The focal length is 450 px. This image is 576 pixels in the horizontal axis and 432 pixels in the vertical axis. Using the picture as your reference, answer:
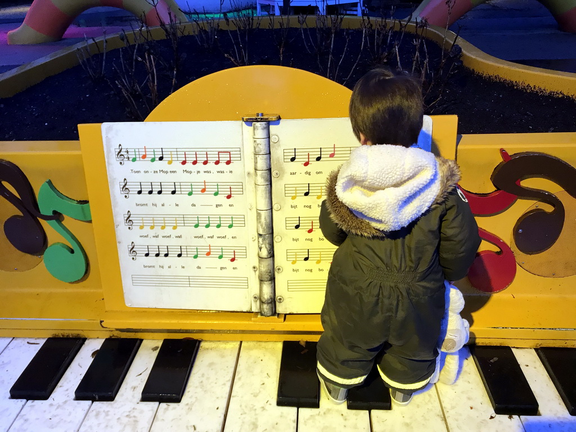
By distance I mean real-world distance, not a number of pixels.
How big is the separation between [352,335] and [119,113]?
84.8 inches

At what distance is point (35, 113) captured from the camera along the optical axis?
293 cm

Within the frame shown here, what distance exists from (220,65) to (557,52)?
331cm

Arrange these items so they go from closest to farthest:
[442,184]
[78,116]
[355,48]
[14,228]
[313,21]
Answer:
[442,184]
[14,228]
[78,116]
[355,48]
[313,21]

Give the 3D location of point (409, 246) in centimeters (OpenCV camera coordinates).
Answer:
(37, 9, 135)

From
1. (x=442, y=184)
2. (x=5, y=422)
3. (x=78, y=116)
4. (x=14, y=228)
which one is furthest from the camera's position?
(x=78, y=116)

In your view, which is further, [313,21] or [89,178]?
[313,21]

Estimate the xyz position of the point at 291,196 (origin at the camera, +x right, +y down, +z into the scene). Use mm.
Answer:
(14, -76, 1741)

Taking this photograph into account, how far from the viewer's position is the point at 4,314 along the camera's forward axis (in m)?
2.03

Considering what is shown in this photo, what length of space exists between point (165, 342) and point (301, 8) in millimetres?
6965

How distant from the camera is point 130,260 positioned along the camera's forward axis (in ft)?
6.18

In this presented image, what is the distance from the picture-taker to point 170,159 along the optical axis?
1733 mm

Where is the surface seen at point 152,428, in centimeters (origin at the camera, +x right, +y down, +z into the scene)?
(-49, 77, 161)

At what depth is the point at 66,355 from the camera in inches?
75.2

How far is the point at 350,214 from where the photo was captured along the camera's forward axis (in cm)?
134

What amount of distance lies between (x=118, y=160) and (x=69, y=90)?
6.07 feet

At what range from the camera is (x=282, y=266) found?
1.84m

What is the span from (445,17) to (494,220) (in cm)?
336

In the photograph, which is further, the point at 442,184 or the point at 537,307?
the point at 537,307

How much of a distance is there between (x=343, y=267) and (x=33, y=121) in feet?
7.84

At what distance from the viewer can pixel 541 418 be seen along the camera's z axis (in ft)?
5.24

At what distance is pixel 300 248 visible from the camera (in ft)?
5.96

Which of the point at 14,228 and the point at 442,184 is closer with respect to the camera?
the point at 442,184
